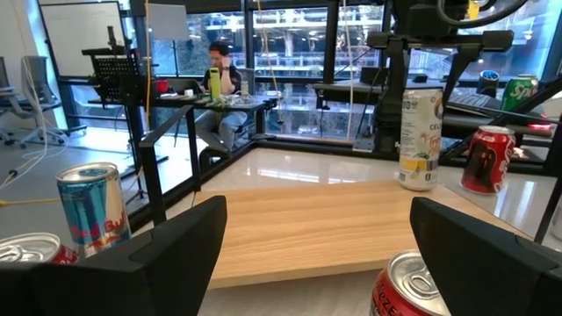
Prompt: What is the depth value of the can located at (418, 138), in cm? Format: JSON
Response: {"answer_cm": 40.9}

